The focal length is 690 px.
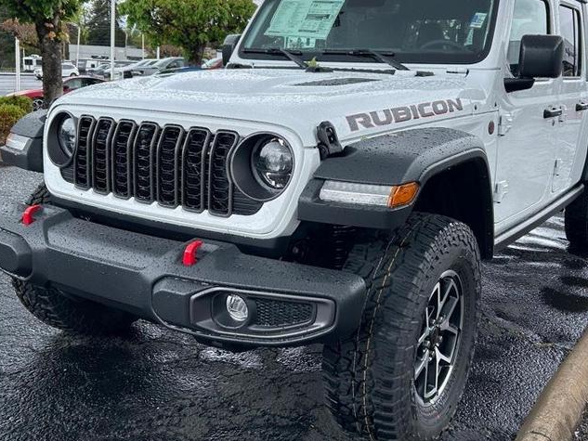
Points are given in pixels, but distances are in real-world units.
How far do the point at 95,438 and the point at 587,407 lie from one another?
6.89 feet

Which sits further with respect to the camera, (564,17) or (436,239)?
(564,17)

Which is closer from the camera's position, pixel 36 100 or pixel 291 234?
pixel 291 234

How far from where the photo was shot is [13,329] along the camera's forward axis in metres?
3.92

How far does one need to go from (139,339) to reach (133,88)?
147cm

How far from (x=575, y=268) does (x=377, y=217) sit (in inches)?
145

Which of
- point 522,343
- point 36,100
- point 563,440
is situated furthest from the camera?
point 36,100

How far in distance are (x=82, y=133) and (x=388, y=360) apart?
1.59 meters

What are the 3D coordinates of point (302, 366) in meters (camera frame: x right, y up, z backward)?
(0.04, -0.75, -3.57)

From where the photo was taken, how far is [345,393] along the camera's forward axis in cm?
247

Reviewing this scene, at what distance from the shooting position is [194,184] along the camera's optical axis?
256 cm

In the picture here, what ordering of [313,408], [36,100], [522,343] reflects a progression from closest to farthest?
[313,408] → [522,343] → [36,100]

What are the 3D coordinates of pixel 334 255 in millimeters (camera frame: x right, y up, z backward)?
(159, -136, -2683)

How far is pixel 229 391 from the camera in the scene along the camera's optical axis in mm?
3300

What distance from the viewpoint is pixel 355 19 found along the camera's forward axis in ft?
12.7

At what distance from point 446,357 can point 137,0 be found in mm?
28947

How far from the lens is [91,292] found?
2.60m

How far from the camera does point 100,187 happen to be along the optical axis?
290 centimetres

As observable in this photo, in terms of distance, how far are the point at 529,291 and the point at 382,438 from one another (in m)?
2.65

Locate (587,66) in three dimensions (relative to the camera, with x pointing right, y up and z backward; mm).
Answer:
(2216, 1163, -5099)

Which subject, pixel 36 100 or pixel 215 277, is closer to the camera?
pixel 215 277

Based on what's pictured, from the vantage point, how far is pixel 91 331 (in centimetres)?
376

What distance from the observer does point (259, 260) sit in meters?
2.37
